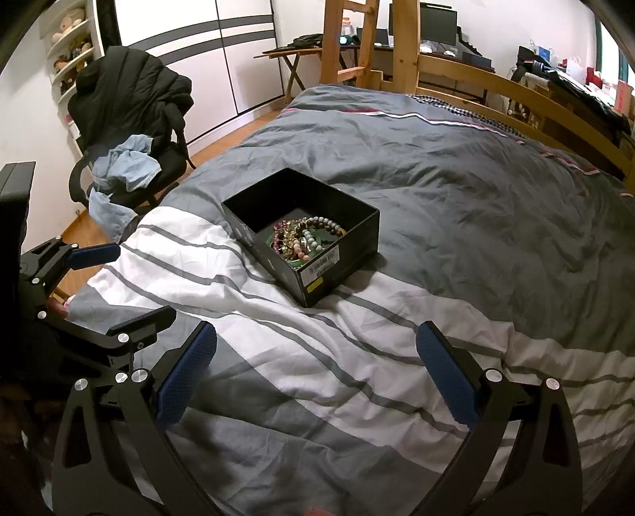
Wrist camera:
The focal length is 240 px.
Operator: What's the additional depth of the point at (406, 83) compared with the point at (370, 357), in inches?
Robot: 19.8in
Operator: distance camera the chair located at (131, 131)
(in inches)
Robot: 33.7in
